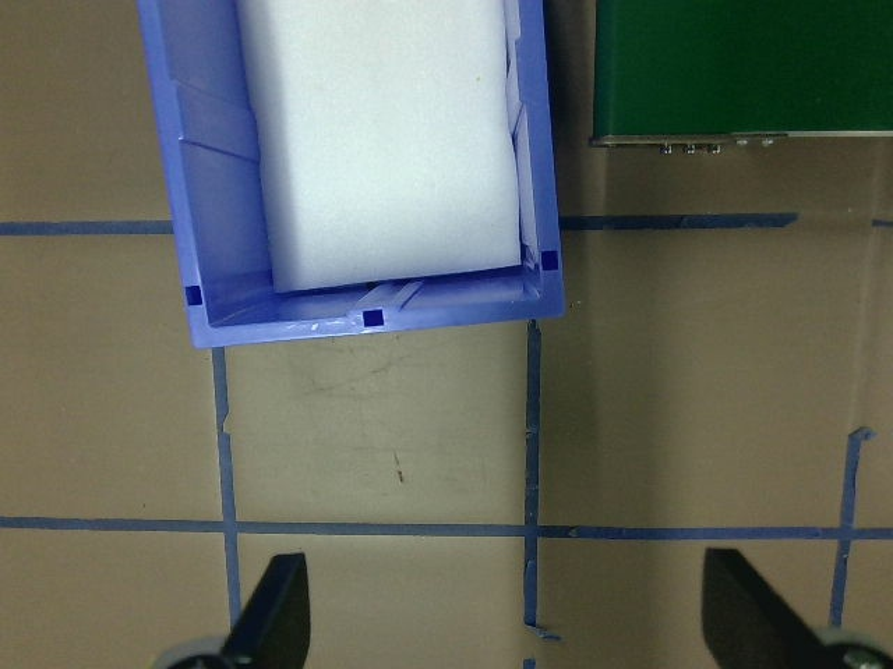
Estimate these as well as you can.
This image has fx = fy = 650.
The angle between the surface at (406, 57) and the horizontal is 2 degrees.
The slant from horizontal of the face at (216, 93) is 88 degrees.
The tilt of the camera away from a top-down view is 11 degrees.
